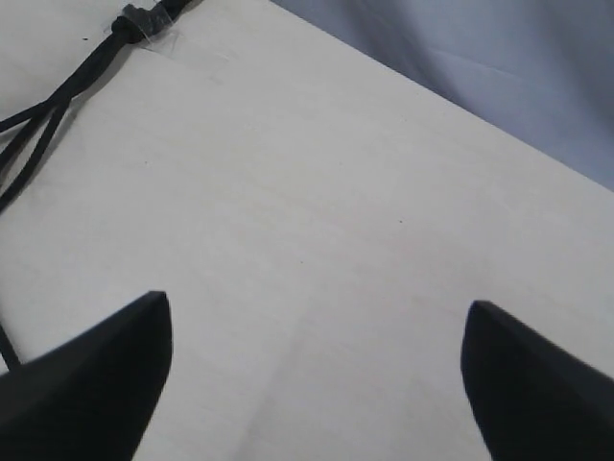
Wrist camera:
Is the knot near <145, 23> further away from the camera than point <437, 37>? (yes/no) no
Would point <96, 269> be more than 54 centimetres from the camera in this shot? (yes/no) no
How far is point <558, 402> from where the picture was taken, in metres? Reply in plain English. From where the picture was taken, point <558, 402> is about 0.079 metres away.
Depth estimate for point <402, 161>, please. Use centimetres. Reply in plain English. The z-distance from the camera to point <402, 161> is 41.4 centimetres.
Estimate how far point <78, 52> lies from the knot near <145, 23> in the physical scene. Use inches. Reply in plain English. The estimated distance from point <78, 52> to the knot near <145, 23> is 2.3 inches.
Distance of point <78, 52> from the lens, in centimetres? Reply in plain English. The distance between the lens and point <78, 52> is 38.2 centimetres.
